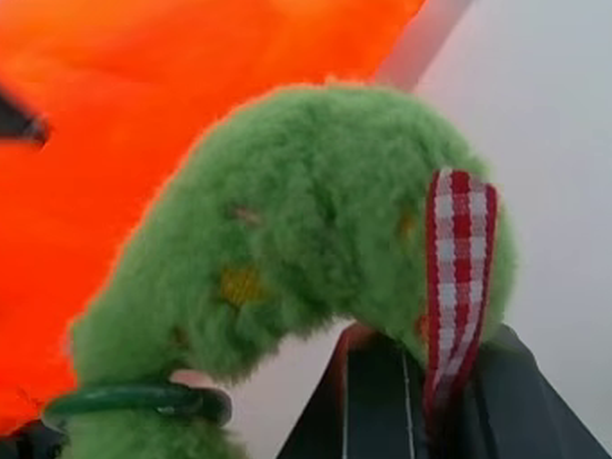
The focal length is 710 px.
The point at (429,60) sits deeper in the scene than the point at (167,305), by 6.2 inches.
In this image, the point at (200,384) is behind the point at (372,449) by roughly 1.0 inches.
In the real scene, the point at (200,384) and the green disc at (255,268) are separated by 0.8 inches, point to point.
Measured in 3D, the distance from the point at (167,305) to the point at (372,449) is 1.2 inches.
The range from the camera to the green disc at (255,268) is 3.1 inches.
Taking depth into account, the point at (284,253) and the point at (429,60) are 7.0 inches apart.
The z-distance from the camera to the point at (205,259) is 3.1 inches.
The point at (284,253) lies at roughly 3.1 inches from the camera.
